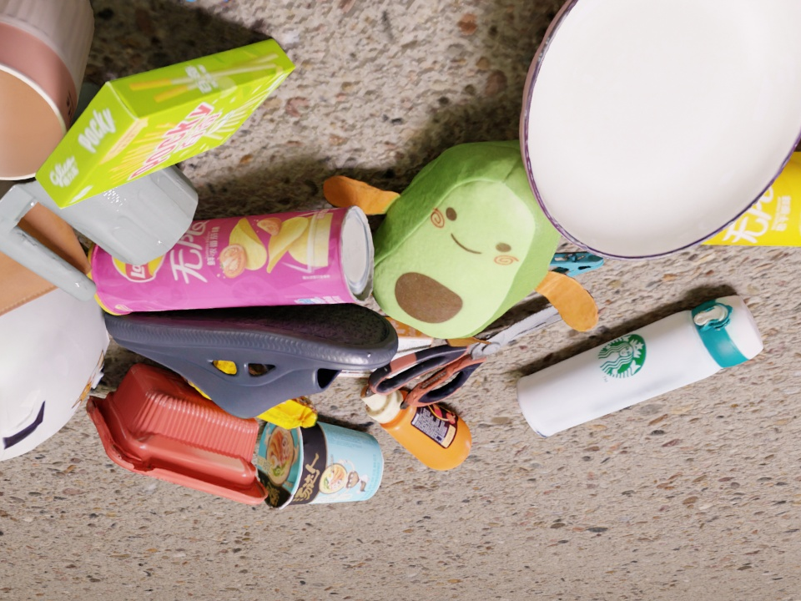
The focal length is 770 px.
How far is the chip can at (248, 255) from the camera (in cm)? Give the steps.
Opposite edges: (90, 271), (373, 255)
Actual size across the view ~ 21.3 cm
Size in the image = sqrt((373 - 90)**2 + (271 - 255)**2) = 283 px
Distance = focal length * actual size / size in the image = 770 * 21.3 / 283 = 58.0 cm
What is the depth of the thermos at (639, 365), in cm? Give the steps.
Opposite edges: (523, 413), (754, 320)
Actual size across the view ~ 24.0 cm
Size in the image = sqrt((754 - 523)**2 + (413 - 320)**2) = 249 px
Distance = focal length * actual size / size in the image = 770 * 24.0 / 249 = 74.2 cm
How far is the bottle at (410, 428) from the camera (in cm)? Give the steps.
Opposite edges: (363, 387), (456, 466)
Actual size across the view ~ 13.4 cm
Size in the image = sqrt((456 - 363)**2 + (466 - 387)**2) = 122 px
Distance = focal length * actual size / size in the image = 770 * 13.4 / 122 = 84.6 cm
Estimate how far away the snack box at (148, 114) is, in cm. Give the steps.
Opposite edges: (40, 168), (294, 66)
Actual size across the view ~ 16.0 cm
Size in the image = sqrt((294 - 40)**2 + (168 - 66)**2) = 274 px
Distance = focal length * actual size / size in the image = 770 * 16.0 / 274 = 45.0 cm
